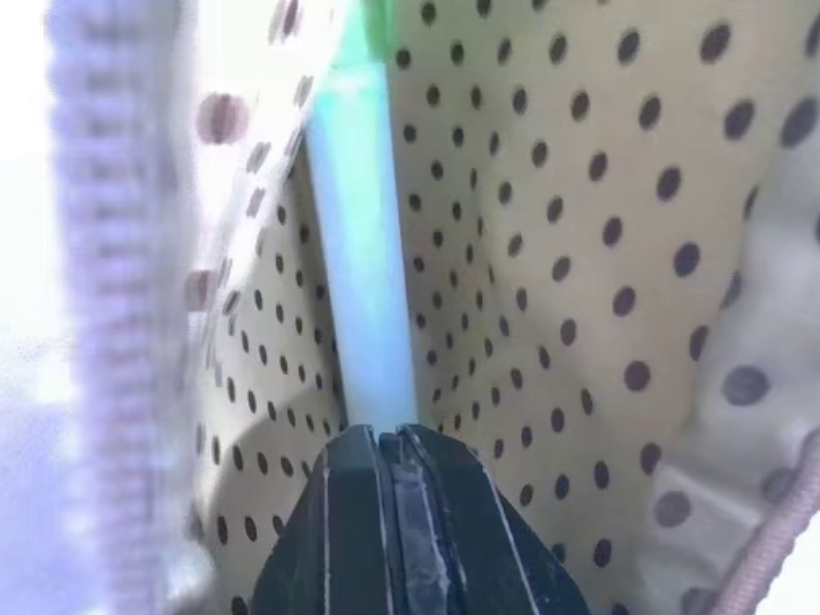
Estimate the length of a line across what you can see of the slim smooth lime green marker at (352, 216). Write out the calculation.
Actual size ≈ 1.2 cm
Endpoints: (319, 219), (398, 214)
Size in the image = √((398 − 319)² + (219 − 214)²) = 79 px
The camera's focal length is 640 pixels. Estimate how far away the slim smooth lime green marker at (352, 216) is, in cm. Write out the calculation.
Distance = focal length × actual size / size in the image = 640 × 1.2 / 79 = 9.7 cm
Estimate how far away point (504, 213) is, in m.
0.10
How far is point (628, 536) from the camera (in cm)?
7.0
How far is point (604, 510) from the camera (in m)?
0.07
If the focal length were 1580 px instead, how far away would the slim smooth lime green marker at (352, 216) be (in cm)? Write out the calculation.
Distance = focal length × actual size / size in the image = 1580 × 1.2 / 79 = 24.0 cm
